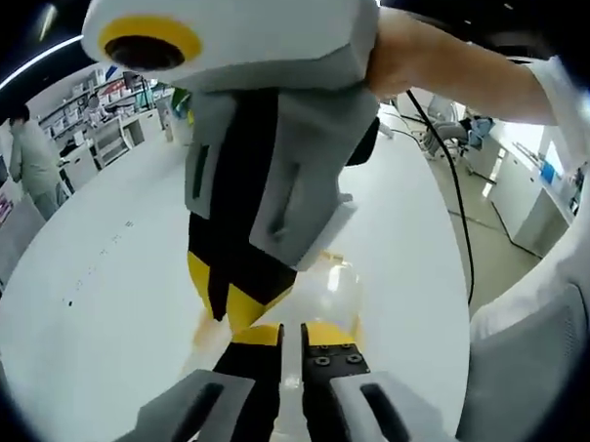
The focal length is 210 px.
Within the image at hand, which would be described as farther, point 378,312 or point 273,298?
point 378,312

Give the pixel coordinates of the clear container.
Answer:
(327, 283)

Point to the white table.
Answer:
(101,307)

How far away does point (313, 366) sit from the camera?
0.219ft

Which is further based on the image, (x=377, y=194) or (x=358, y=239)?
(x=377, y=194)

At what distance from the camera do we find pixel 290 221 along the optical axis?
0.067m

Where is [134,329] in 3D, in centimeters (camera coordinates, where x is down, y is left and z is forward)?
(13.8, 20.7, 17.7)

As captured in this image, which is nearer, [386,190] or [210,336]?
[210,336]

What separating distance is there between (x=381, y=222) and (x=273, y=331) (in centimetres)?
28.4

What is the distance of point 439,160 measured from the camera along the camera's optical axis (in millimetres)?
2378

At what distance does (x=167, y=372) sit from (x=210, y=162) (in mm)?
225

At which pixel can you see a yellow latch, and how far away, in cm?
(358,329), 19.7 cm

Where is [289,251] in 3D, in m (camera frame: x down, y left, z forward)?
(0.010, 0.002, 0.069)

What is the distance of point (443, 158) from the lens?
96.85 inches

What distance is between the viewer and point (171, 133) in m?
0.645

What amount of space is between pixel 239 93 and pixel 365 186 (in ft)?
1.230

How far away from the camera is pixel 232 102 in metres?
0.072

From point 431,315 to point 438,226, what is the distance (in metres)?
0.185

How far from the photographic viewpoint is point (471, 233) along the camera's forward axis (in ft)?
4.353

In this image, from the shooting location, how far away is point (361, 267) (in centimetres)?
26.0
